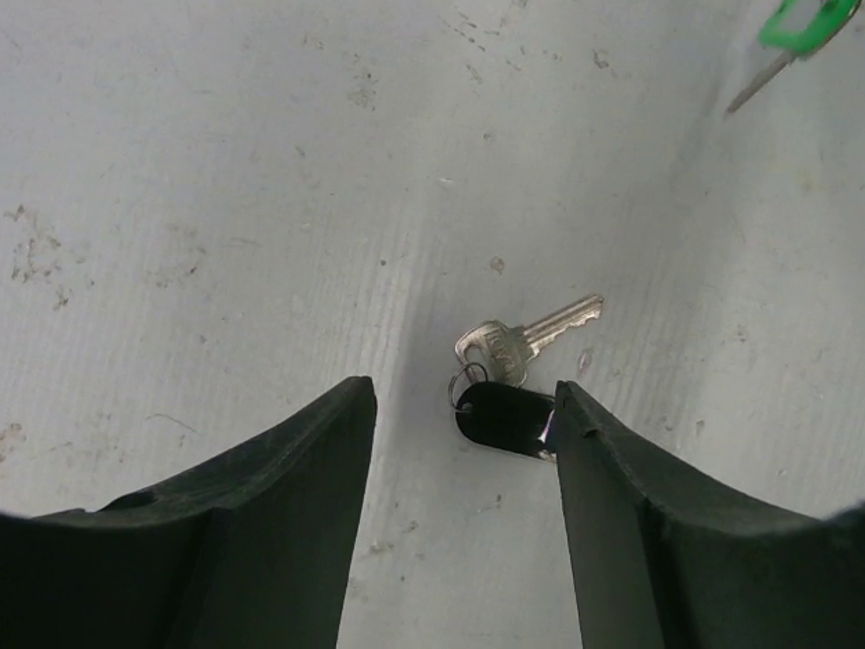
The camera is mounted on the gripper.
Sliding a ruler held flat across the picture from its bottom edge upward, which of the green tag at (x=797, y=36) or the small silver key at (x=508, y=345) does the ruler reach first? The small silver key
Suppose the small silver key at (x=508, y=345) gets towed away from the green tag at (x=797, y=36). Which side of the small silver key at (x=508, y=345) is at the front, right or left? Left
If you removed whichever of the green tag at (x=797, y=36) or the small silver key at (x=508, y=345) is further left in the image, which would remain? The green tag
